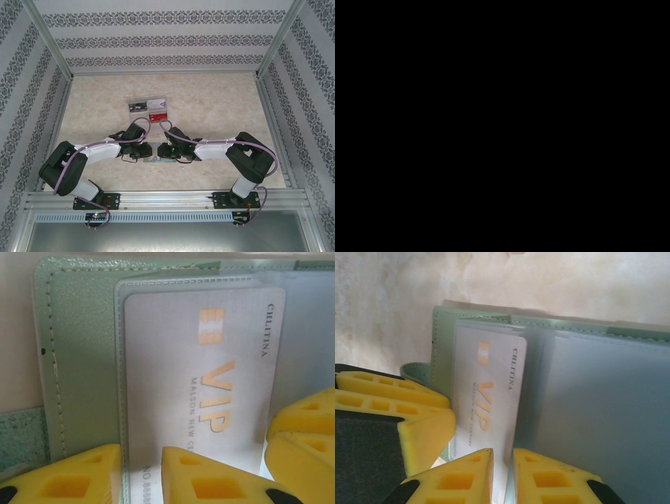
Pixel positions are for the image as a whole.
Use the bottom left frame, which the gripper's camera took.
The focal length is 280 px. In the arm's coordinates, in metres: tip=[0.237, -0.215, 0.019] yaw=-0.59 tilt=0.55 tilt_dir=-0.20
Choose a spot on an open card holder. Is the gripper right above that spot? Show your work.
Open card holder: at (83, 360)
Spot straight below the gripper: (141, 459)
Gap right in the image: about -0.018 m
Gap up in the image: about 0.036 m
Image right, in the arm's axes = (cos(yaw), sin(yaw)) = (cos(-0.59), sin(-0.59)) = (0.831, -0.556)
Image up, in the arm's axes = (-sin(yaw), cos(yaw)) = (0.556, 0.831)
Move = gap right * image right + gap up * image up = -0.018 * (0.831, -0.556) + 0.036 * (0.556, 0.831) = (0.005, 0.040) m
Target = tip + move = (0.237, -0.215) + (0.005, 0.040) = (0.242, -0.175) m
Distance to move = sqrt(0.005^2 + 0.040^2) = 0.040 m
Lined up (within 0.02 m)? 0.040 >= 0.02, so no
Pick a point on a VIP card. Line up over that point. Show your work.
VIP card: at (202, 367)
Spot straight below the gripper: (141, 459)
Gap right in the image: about 0.020 m
Gap up in the image: about 0.029 m
Image right, in the arm's axes = (cos(yaw), sin(yaw)) = (cos(-0.59), sin(-0.59)) = (0.831, -0.556)
Image up, in the arm's axes = (-sin(yaw), cos(yaw)) = (0.556, 0.831)
Move = gap right * image right + gap up * image up = 0.020 * (0.831, -0.556) + 0.029 * (0.556, 0.831) = (0.033, 0.013) m
Target = tip + move = (0.237, -0.215) + (0.033, 0.013) = (0.270, -0.202) m
Distance to move = sqrt(0.033^2 + 0.013^2) = 0.035 m
Lined up before the move (within 0.02 m)? 0.035 >= 0.02, so no
